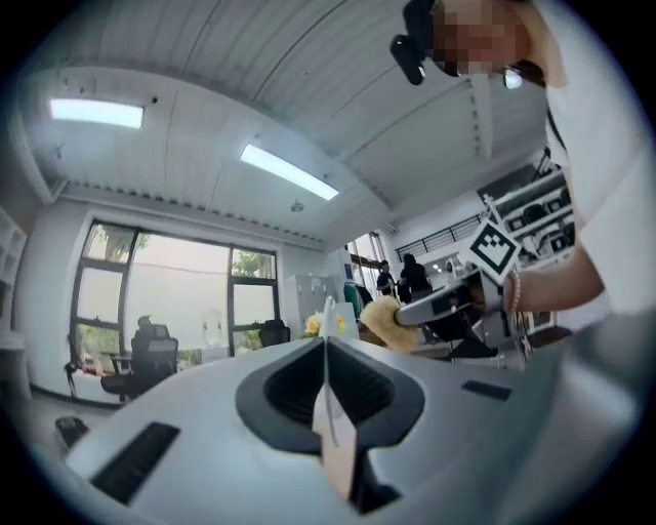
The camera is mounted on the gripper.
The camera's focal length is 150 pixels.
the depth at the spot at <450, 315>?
Depth: 18.3 centimetres.
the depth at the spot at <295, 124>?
Depth: 127.6 centimetres.
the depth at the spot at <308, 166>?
Depth: 181.4 centimetres.
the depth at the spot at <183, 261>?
Depth: 197.8 centimetres.
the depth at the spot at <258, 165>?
Depth: 130.1 centimetres.
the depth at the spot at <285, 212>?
Depth: 262.3 centimetres.
